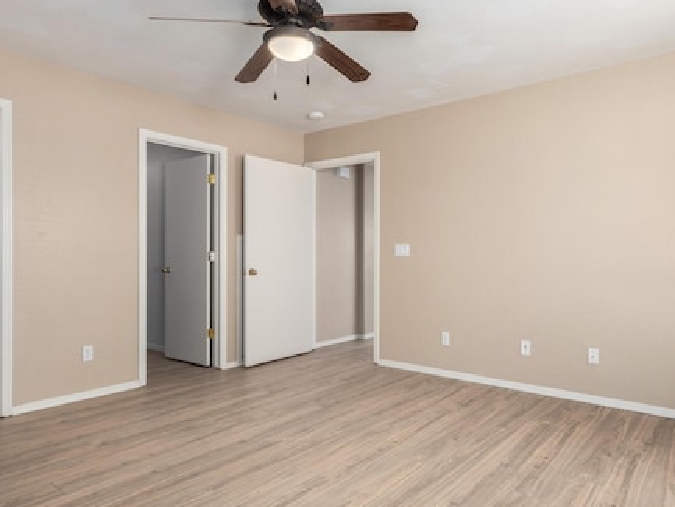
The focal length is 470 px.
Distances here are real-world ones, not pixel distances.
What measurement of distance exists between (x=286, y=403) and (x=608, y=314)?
2.45 metres

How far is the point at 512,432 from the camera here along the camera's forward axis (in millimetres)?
2930

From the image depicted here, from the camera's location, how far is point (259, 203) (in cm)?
477

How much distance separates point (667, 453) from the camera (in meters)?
2.60

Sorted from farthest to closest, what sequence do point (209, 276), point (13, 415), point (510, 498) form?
point (209, 276) > point (13, 415) > point (510, 498)

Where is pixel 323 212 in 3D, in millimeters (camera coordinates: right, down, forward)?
(-162, -491, 5721)

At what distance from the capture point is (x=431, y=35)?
2907 millimetres

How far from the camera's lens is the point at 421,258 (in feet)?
14.6

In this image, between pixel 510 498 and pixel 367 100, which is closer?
pixel 510 498

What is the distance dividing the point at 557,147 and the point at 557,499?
2569 millimetres

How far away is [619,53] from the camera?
317cm

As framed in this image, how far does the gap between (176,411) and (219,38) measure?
2.52m

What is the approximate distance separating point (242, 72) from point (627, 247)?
2.87 m

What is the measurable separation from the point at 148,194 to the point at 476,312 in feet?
12.8

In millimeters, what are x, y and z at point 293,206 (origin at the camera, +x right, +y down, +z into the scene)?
(-461, -503, 5092)

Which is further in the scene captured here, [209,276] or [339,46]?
[209,276]

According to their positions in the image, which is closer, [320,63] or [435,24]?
[435,24]

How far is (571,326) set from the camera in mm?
3574

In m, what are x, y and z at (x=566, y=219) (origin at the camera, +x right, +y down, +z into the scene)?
(1.77, -0.27, 3.60)

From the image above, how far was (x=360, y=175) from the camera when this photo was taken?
6302 mm

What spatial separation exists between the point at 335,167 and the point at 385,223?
1.23 m

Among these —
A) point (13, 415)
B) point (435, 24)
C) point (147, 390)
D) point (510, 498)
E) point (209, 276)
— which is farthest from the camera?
point (209, 276)

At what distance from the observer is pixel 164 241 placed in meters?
5.36
